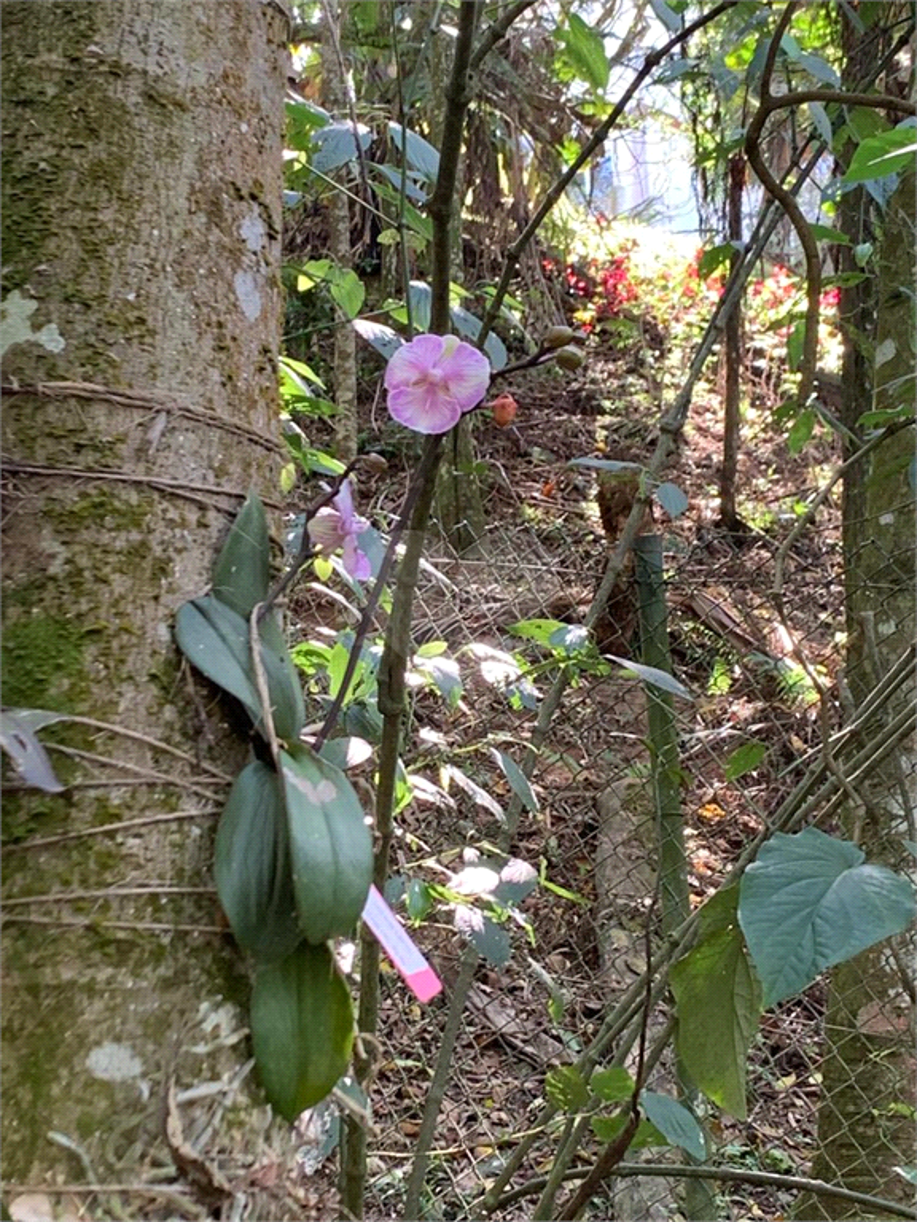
Input: What's the minimum gripper opening that fits around the pink orchid flower seen at 435,382, in inches? Tell me briefly.
Output: Roughly 3 inches.
Input: What's the z-distance of the pink plastic plant tag seen at 400,947 from the camera, in inches? Tell me briefly.
Output: Depth: 34 inches.
